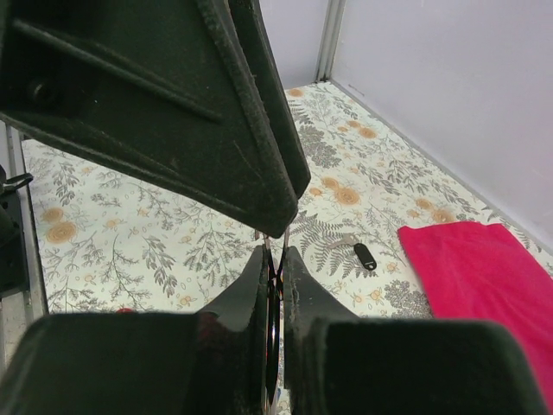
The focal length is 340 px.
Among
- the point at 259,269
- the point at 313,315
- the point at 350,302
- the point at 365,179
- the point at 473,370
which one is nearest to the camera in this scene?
the point at 473,370

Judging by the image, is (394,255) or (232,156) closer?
(232,156)

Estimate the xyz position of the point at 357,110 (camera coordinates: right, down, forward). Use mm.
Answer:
(186, -242, 808)

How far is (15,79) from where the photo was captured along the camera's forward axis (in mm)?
80

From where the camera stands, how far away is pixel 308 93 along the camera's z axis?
83.7 cm

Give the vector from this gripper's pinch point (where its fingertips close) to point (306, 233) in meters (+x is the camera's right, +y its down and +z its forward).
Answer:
(0.042, 0.016, 0.378)

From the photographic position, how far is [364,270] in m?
0.492

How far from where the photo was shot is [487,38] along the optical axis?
22.18 inches

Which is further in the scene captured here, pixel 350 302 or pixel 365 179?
pixel 365 179

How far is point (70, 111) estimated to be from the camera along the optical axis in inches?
3.47

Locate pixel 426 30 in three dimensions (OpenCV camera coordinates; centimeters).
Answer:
(28.6, -35.2, 65.2)

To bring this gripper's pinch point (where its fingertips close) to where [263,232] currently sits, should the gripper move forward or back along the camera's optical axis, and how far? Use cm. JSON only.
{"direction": "back", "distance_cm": 4.7}

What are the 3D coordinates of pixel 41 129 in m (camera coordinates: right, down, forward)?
(-0.060, -0.021, 0.084)

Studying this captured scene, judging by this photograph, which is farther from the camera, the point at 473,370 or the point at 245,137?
the point at 245,137

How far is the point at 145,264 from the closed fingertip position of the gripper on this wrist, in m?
0.364

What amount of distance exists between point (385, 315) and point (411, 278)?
0.260ft

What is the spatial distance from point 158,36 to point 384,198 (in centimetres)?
56.5

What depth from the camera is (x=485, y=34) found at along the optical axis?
1.851ft

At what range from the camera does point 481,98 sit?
60.3 cm

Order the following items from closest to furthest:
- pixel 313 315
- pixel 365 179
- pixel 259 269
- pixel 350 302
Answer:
pixel 313 315
pixel 259 269
pixel 350 302
pixel 365 179

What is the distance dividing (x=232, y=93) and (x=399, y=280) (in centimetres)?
46.0

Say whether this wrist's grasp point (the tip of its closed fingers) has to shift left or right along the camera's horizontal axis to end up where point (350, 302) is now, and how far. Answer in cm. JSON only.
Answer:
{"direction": "right", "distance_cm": 9.6}

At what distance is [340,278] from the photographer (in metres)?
0.478

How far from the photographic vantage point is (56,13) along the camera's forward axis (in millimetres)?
79

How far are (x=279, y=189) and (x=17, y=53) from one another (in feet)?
0.231

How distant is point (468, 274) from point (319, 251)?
0.214 metres
